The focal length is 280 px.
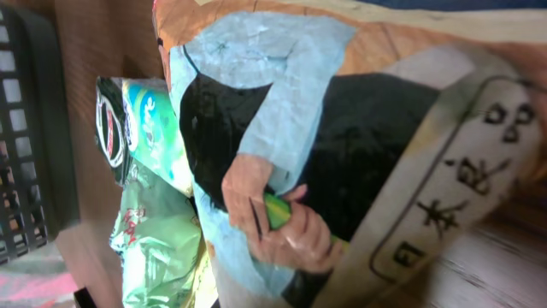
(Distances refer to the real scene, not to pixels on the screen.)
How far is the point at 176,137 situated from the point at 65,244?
0.661 m

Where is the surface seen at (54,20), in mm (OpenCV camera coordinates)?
(-262, -159, 332)

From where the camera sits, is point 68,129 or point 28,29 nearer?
point 28,29

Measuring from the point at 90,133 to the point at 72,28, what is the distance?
0.114 m

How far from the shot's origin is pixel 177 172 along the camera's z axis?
14.1 cm

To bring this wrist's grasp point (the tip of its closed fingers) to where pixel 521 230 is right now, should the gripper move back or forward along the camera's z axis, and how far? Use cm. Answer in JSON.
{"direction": "back", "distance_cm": 1.9}

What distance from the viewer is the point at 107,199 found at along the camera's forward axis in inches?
12.98

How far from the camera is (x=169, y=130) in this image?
13.6 cm

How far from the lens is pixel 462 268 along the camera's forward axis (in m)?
0.088

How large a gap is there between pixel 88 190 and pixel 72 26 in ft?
0.686

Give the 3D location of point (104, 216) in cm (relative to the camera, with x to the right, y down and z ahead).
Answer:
(-21.2, 8.2, 35.1)

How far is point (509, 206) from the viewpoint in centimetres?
7.7

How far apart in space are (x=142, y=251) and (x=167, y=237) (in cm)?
1.6

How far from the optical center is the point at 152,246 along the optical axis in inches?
6.07

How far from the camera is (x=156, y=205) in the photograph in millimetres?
167

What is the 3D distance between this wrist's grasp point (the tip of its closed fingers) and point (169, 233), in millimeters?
84

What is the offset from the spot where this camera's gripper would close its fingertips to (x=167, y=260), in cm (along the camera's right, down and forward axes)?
(-5.7, 2.4, 5.7)

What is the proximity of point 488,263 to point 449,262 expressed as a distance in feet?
0.035

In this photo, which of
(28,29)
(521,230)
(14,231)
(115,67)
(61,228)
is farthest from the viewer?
(61,228)

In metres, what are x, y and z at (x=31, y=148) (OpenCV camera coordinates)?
(-0.306, -0.006, 0.350)

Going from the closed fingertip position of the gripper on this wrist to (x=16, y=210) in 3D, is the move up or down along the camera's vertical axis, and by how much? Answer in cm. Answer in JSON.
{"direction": "down", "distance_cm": 4.2}

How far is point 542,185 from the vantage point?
0.071 metres

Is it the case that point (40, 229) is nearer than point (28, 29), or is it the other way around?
point (28, 29)

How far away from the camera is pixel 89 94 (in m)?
0.297

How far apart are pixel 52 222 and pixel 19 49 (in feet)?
0.804

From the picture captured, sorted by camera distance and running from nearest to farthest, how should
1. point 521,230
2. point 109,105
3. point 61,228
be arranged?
point 521,230
point 109,105
point 61,228

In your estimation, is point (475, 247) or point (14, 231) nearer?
point (475, 247)
